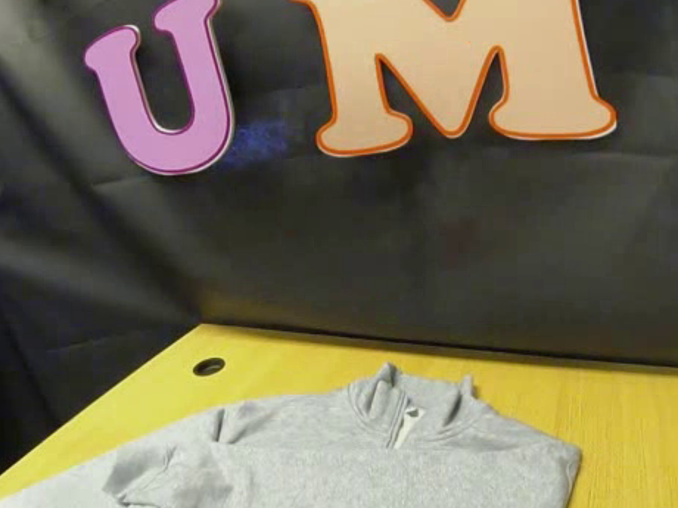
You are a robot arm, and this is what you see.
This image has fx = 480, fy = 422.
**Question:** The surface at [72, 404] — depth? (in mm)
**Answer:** 851

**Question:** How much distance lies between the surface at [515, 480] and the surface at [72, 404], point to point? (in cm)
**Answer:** 89.4

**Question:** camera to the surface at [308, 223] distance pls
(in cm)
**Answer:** 66.7

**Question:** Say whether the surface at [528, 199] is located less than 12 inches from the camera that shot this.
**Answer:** no

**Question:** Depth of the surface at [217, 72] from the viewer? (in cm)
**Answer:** 62.7

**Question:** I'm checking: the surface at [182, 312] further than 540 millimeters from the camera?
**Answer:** yes

